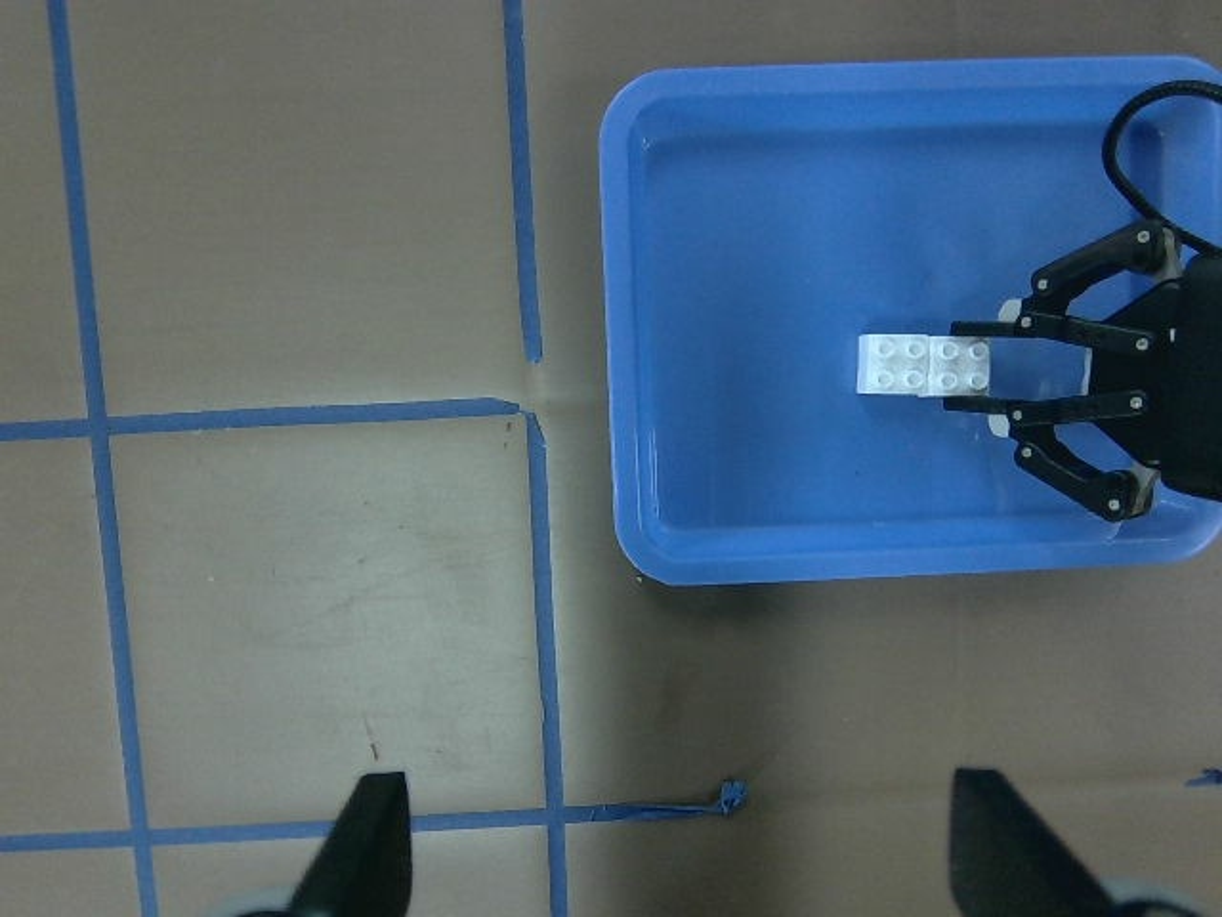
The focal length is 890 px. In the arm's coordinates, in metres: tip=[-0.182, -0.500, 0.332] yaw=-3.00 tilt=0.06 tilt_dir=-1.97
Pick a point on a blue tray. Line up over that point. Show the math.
Blue tray: pixel (795, 211)
Where the gripper would land: (625, 536)
Error right in the picture ≈ 0.097 m
Error up in the picture ≈ 0.173 m
Picture right, in the arm's axes = (cos(yaw), sin(yaw)) = (cos(-3.00), sin(-3.00)) = (-0.990, -0.141)
Picture up, in the arm's axes = (-sin(yaw), cos(yaw)) = (0.141, -0.990)
Move = error right · picture right + error up · picture up = 0.097 · (-0.990, -0.141) + 0.173 · (0.141, -0.990) = (-0.072, -0.185) m
Target = tip + move = (-0.182, -0.500) + (-0.072, -0.185) = (-0.254, -0.685) m
Distance to move = √((-0.072)² + (-0.185)²) = 0.199 m
Already lined up (within 0.02 m)? 0.199 ≥ 0.02, so no
